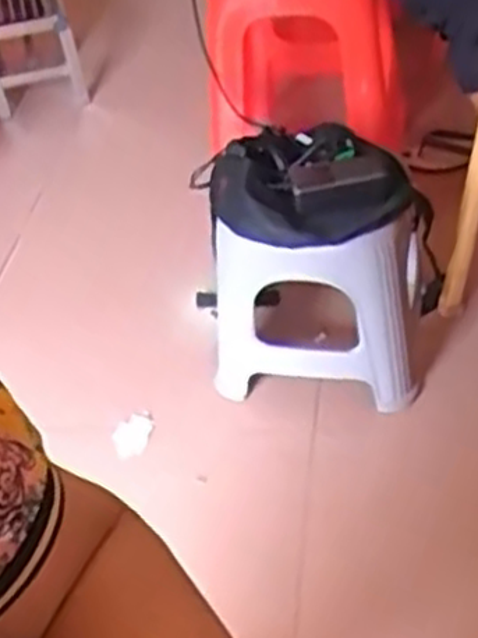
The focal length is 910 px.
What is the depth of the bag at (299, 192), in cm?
124.7
